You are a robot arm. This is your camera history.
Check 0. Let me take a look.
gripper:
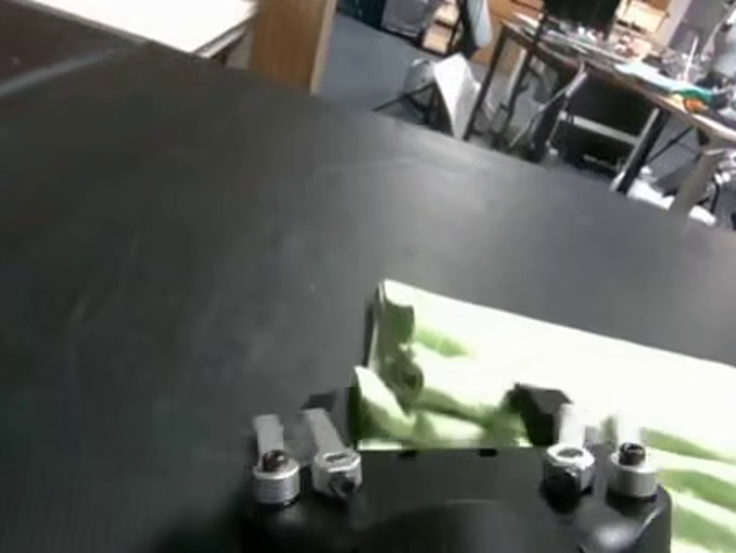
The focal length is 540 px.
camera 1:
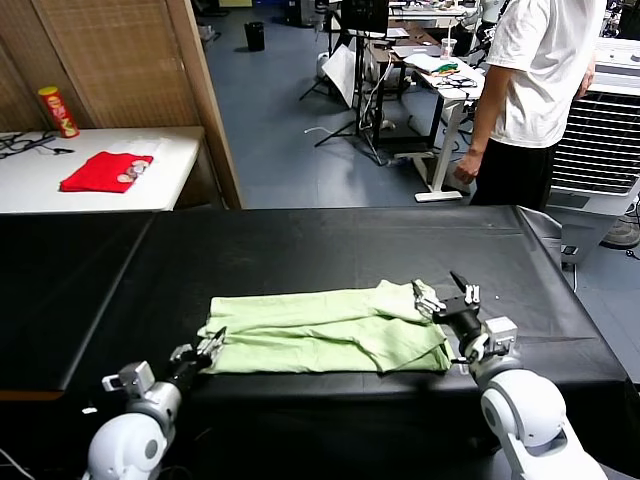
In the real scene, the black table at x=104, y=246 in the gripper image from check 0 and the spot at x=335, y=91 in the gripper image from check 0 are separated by 3499 millimetres, point to point.
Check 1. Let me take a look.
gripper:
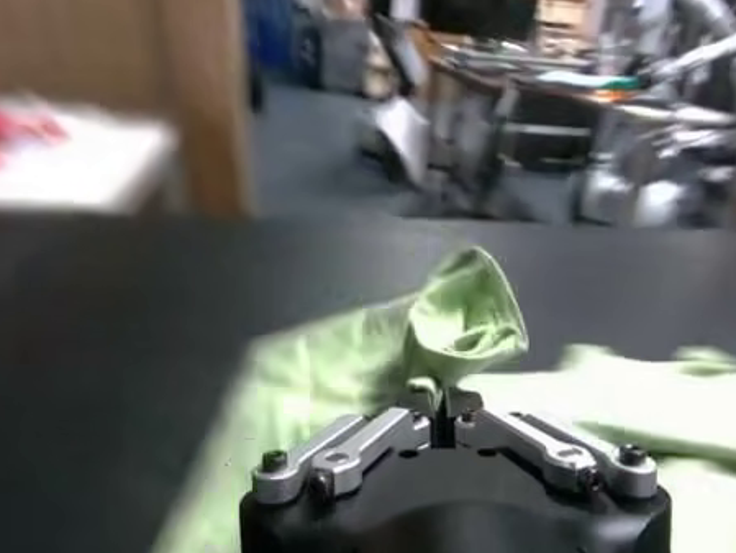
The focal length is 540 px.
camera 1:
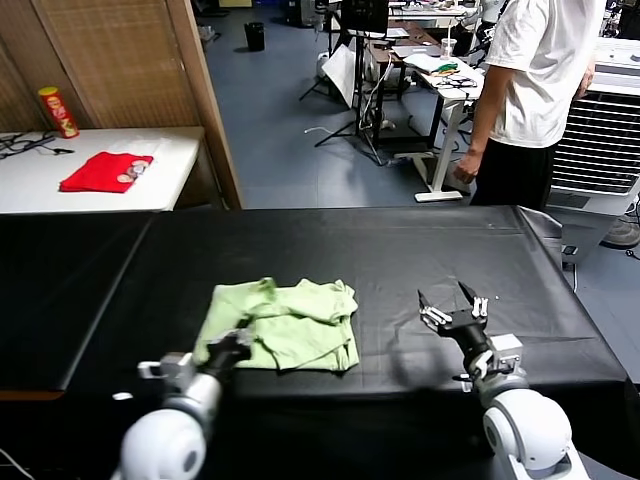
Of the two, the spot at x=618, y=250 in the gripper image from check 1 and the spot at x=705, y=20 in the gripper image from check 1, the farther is the spot at x=705, y=20 in the gripper image from check 1.
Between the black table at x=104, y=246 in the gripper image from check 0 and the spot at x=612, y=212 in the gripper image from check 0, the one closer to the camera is the black table at x=104, y=246 in the gripper image from check 0.
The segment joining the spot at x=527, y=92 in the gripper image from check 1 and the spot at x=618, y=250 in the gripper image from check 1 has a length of 1663 millimetres.
